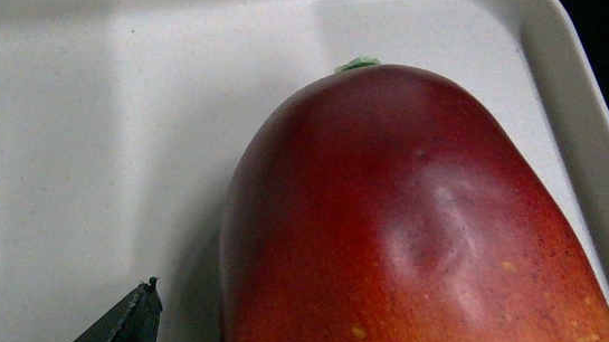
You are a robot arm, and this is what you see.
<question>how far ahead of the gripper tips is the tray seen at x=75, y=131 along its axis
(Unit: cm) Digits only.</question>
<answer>3.2</answer>
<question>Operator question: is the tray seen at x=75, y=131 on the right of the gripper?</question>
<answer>nope</answer>
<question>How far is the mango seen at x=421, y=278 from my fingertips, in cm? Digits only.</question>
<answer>4.0</answer>
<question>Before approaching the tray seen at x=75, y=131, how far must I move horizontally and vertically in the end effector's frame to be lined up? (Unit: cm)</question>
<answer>left 6.6; up 2.4</answer>
